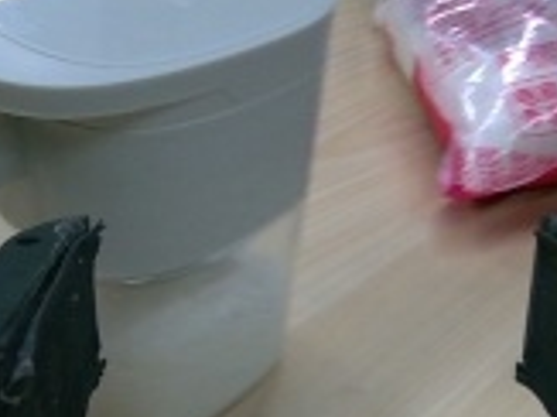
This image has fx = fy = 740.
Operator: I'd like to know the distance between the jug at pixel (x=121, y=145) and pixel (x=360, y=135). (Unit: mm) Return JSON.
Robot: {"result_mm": 211}
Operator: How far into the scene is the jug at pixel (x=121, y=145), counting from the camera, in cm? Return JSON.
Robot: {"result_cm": 17.2}
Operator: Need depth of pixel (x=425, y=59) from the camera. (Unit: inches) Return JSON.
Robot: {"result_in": 15.1}
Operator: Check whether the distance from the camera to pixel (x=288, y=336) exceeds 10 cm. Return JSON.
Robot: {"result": true}
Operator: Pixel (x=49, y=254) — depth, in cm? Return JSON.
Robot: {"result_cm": 8.8}
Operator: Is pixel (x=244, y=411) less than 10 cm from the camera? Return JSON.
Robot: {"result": false}
